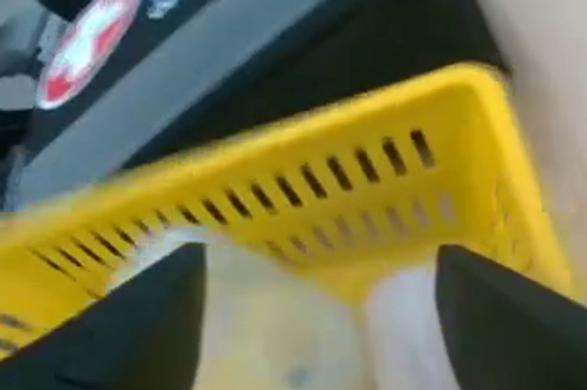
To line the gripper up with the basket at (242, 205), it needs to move 2 cm to the left.
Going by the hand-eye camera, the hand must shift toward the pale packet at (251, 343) down.
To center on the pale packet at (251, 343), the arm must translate left.
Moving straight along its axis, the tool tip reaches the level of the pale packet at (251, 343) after 2 cm.
